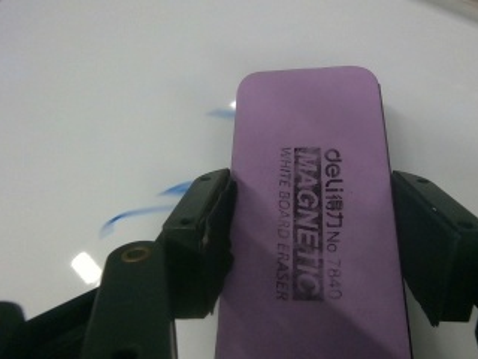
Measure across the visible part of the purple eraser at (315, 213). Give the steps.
Real span ~ 4.2 cm
Endpoints: (235, 213), (393, 213)
Apparent span = 393 - 235 = 158 px
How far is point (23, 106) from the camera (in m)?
0.165
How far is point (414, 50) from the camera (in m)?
0.150
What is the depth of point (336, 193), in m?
0.087
